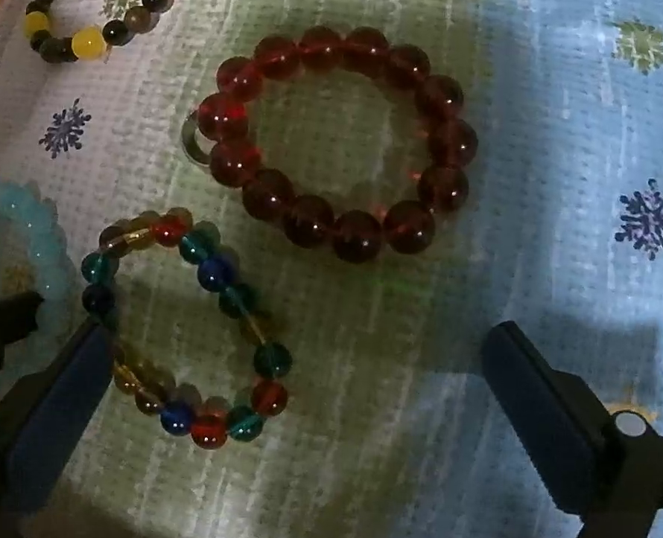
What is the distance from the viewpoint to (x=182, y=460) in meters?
0.11

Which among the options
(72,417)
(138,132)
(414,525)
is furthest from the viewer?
(138,132)

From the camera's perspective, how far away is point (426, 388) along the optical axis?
0.11 m

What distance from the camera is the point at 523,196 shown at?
11.3cm

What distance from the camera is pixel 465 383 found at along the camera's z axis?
109 mm

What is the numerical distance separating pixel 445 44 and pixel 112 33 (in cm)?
11.4

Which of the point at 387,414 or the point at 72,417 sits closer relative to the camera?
the point at 72,417

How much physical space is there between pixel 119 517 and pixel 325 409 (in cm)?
7.4

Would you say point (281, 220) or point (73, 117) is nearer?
point (281, 220)

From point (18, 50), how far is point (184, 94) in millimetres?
96

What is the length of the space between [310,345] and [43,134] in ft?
0.39

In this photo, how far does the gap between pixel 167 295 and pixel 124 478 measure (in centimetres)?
5.8

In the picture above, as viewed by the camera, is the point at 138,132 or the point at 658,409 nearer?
the point at 658,409

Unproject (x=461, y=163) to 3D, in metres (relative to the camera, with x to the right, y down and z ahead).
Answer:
(0.035, -0.027, 0.115)

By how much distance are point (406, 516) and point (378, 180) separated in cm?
9.0

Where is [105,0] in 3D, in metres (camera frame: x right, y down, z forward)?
(-0.090, -0.105, 0.142)

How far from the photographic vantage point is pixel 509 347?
0.10 metres

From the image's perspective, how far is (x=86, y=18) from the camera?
142 millimetres

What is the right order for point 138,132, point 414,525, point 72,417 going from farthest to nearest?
point 138,132 > point 414,525 > point 72,417

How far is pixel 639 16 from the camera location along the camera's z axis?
0.370 feet

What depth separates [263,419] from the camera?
0.11m

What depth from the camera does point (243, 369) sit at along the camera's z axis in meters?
0.12

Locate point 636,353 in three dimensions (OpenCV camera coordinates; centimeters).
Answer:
(8.2, 2.6, 10.2)
